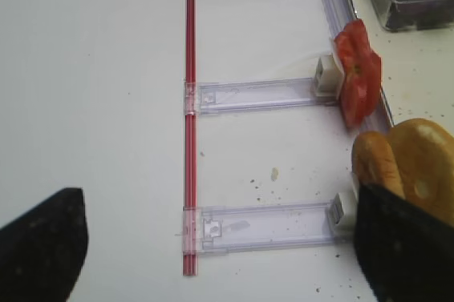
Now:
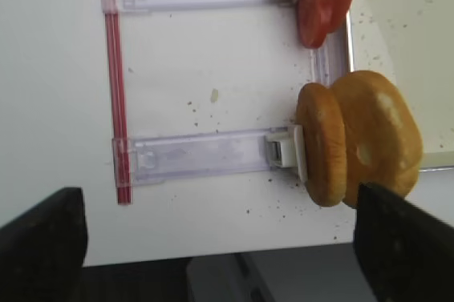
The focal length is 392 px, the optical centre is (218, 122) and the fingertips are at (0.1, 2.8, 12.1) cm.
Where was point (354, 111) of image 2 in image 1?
[403, 154]
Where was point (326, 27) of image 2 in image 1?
[365, 98]
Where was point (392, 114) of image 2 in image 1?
[434, 136]
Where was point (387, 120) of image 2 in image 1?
[431, 143]
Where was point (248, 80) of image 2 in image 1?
[304, 161]
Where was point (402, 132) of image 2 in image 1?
[446, 147]
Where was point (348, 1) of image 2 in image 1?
[378, 76]
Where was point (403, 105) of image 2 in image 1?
[444, 130]
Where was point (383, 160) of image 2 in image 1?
[439, 182]
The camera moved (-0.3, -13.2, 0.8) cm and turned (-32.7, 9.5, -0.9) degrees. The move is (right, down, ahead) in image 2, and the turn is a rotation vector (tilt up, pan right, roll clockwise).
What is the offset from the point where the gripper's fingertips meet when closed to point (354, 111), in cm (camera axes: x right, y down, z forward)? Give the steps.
Match in image 1: (403, 154)
Lens distortion: small
Corrected for the turn = (403, 154) rotated by (32.7, -9.5, 0.9) degrees = (346, -79)
Shift in y = -79 - 111 = -190 px
Pixels from centre = -79 - 122 = -201 px
Depth = (focal length * move down - pixels from centre * move ahead) / shift = (392 * (-13.2) - (-201) * 0.8) / (-190) = (-5174.4 - (-160.8)) / (-190) = -5013.6 / (-190) = 26.4 cm
Right of the camera = (x - centre x) * depth / focal length = (354 - 218) * 26.4 / 392 = 9.2 cm
Down from the camera = (y - centre y) * depth / focal length = (111 - 122) * 26.4 / 392 = -0.7 cm
Offset = (right, down, depth) - fingertips = (9.2, -0.7, 26.4) - (0.1, 2.8, 12.1) = (9.1, -3.5, 14.3) cm
Between the fingers? no
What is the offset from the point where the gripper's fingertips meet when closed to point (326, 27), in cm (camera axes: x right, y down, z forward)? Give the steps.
Match in image 1: (365, 98)
Lens distortion: small
Corrected for the turn = (365, 98) rotated by (32.7, -9.5, 0.9) degrees = (320, -154)
Shift in y = -154 - 27 = -181 px
Pixels from centre = -154 - 122 = -276 px
Depth = (focal length * move down - pixels from centre * move ahead) / shift = (392 * (-13.2) - (-276) * 0.8) / (-181) = (-5174.4 - (-220.8)) / (-181) = -4953.6 / (-181) = 27.4 cm
Right of the camera = (x - centre x) * depth / focal length = (326 - 218) * 27.4 / 392 = 7.5 cm
Down from the camera = (y - centre y) * depth / focal length = (27 - 122) * 27.4 / 392 = -6.6 cm
Offset = (right, down, depth) - fingertips = (7.5, -6.6, 27.4) - (0.1, 2.8, 12.1) = (7.4, -9.4, 15.3) cm
Between the fingers? no
